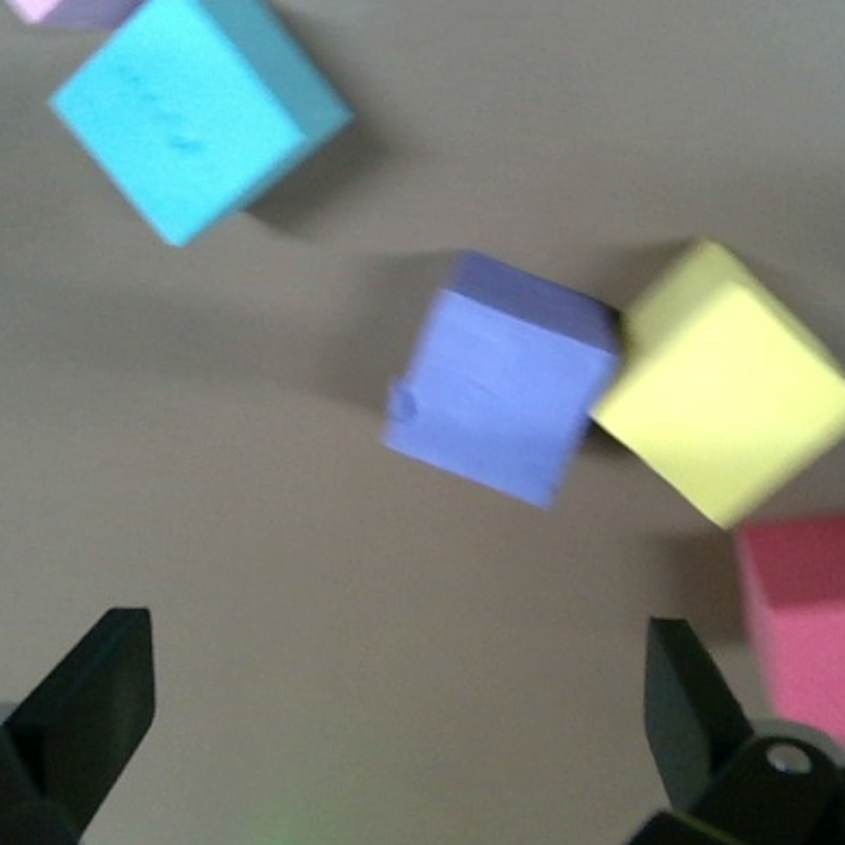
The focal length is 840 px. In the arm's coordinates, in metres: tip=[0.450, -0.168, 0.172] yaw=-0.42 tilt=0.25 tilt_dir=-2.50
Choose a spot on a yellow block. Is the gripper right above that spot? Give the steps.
Yellow block: pixel (729, 397)
Going straight down, the gripper lands at: (467, 414)
Error right in the image ≈ 0.085 m
Error up in the image ≈ 0.008 m
Image right, in the arm's axes = (cos(yaw), sin(yaw)) = (cos(-0.42), sin(-0.42)) = (0.913, -0.408)
Image up, in the arm's axes = (-sin(yaw), cos(yaw)) = (0.408, 0.913)
Move = error right × image right + error up × image up = 0.085 × (0.913, -0.408) + 0.008 × (0.408, 0.913) = (0.081, -0.027) m
Target = tip + move = (0.450, -0.168) + (0.081, -0.027) = (0.531, -0.195) m
Distance to move = √(0.081² + (-0.027)²) = 0.085 m
Lined up (within 0.02 m)? 0.085 ≥ 0.02, so no
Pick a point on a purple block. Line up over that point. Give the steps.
Purple block: pixel (516, 358)
Going straight down, the gripper lands at: (467, 414)
Error right in the image ≈ 0.016 m
Error up in the image ≈ 0.020 m
Image right, in the arm's axes = (cos(yaw), sin(yaw)) = (cos(-0.42), sin(-0.42)) = (0.913, -0.408)
Image up, in the arm's axes = (-sin(yaw), cos(yaw)) = (0.408, 0.913)
Move = error right × image right + error up × image up = 0.016 × (0.913, -0.408) + 0.020 × (0.408, 0.913) = (0.023, 0.012) m
Target = tip + move = (0.450, -0.168) + (0.023, 0.012) = (0.473, -0.156) m
Distance to move = √(0.023² + 0.012²) = 0.026 m
Lined up to begin with (within 0.02 m)? 0.026 ≥ 0.02, so no
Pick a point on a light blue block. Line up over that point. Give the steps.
Light blue block: pixel (202, 102)
Going straight down, the gripper lands at: (467, 414)
Error right in the image ≈ -0.080 m
Error up in the image ≈ 0.102 m
Image right, in the arm's axes = (cos(yaw), sin(yaw)) = (cos(-0.42), sin(-0.42)) = (0.913, -0.408)
Image up, in the arm's axes = (-sin(yaw), cos(yaw)) = (0.408, 0.913)
Move = error right × image right + error up × image up = -0.080 × (0.913, -0.408) + 0.102 × (0.408, 0.913) = (-0.031, 0.126) m
Target = tip + move = (0.450, -0.168) + (-0.031, 0.126) = (0.419, -0.042) m
Distance to move = √((-0.031)² + 0.126²) = 0.130 m
Lined up to begin with (within 0.02 m)? 0.130 ≥ 0.02, so no
